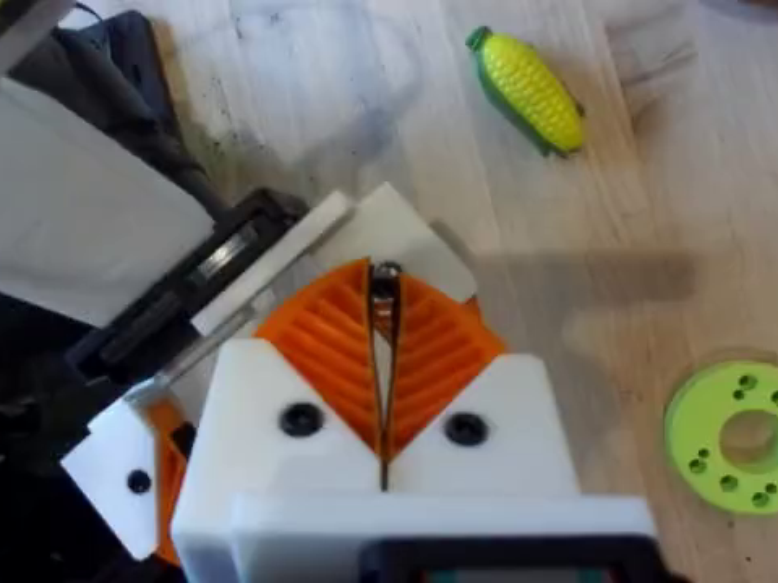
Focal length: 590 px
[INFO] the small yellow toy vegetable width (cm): 4
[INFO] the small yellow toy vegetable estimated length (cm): 10
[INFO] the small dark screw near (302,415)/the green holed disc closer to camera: small dark screw
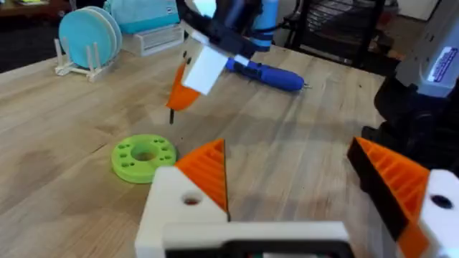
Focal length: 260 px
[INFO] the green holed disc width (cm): 9
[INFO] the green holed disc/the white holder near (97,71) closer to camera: green holed disc
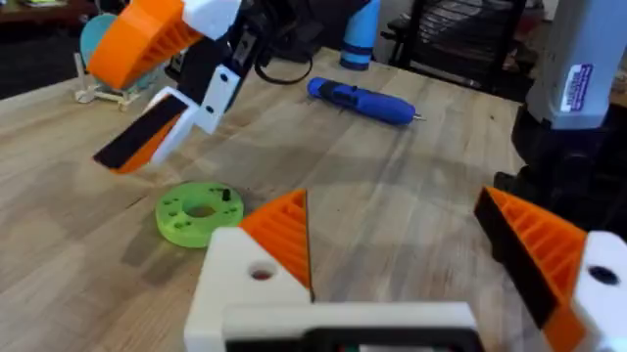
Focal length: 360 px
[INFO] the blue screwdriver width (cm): 4
